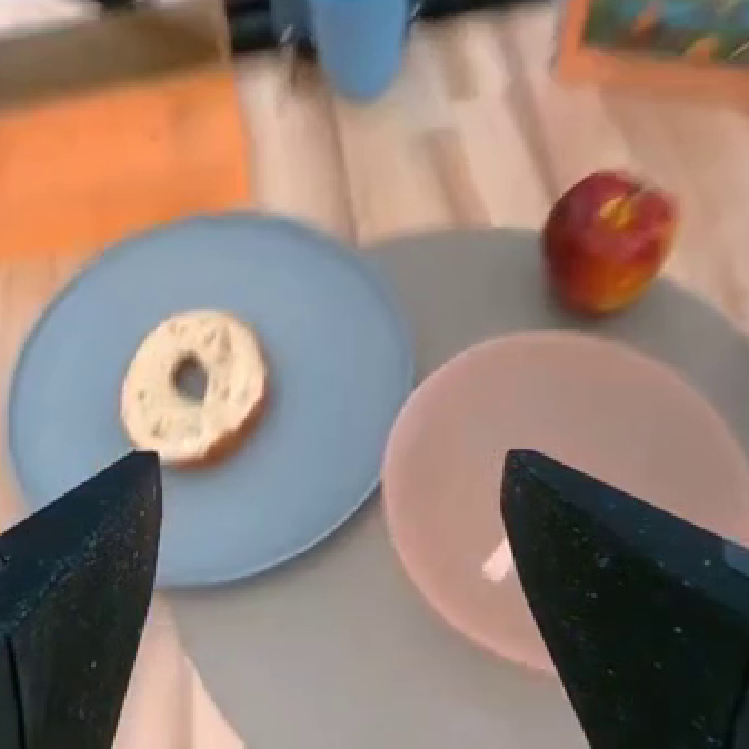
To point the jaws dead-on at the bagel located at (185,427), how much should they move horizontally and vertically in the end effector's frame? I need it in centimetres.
Go 6.7 centimetres to the left and 14.2 centimetres down.
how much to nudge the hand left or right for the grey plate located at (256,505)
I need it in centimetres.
Looks like 2.3 centimetres to the left.
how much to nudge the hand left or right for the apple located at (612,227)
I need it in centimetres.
Looks like 17.7 centimetres to the right.
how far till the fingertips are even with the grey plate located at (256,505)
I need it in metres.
About 0.276 metres.
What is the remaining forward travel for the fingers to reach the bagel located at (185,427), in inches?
Approximately 12.0 inches.
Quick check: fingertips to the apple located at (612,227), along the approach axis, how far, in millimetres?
Approximately 308 millimetres.
